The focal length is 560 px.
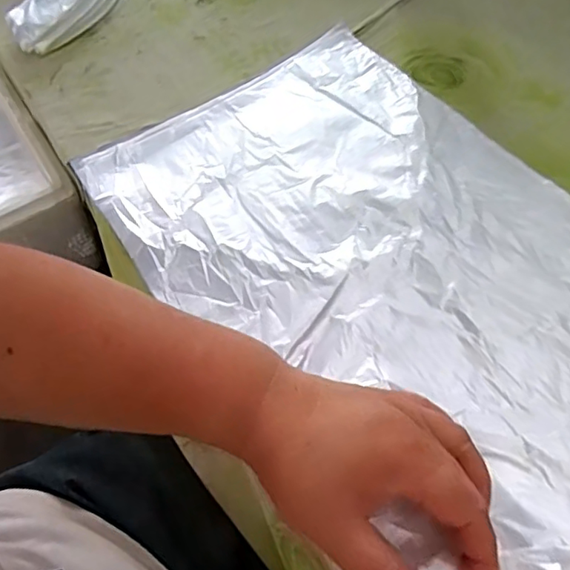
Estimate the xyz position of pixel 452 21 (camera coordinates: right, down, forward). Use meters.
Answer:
(0.180, -0.284, 0.587)

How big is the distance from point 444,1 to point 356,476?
1.773 ft

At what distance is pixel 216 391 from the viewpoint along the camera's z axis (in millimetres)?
296

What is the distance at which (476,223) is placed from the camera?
439 millimetres

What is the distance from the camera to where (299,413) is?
0.296 m

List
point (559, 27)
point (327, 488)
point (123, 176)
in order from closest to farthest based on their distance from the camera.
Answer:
1. point (327, 488)
2. point (123, 176)
3. point (559, 27)

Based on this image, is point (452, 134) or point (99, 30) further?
point (99, 30)

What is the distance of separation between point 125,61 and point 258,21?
6.28 inches

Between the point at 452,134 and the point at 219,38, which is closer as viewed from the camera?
the point at 452,134

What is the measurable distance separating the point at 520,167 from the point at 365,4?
27.6 centimetres

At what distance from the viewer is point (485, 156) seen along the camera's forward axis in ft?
1.547

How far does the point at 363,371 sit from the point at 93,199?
261 mm

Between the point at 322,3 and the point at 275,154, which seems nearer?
the point at 275,154

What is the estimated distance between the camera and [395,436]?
0.296 metres

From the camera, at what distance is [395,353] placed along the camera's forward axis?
39.7cm

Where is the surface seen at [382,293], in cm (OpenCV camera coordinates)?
(6.9, 0.5, 41.2)

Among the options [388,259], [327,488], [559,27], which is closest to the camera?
[327,488]

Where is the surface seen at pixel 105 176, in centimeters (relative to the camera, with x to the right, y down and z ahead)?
(-15.8, -9.6, 47.1)

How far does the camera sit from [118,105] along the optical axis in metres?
0.542

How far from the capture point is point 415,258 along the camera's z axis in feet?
1.393

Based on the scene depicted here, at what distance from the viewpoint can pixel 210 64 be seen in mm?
578

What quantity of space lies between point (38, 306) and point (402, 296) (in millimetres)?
248

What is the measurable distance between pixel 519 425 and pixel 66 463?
334mm
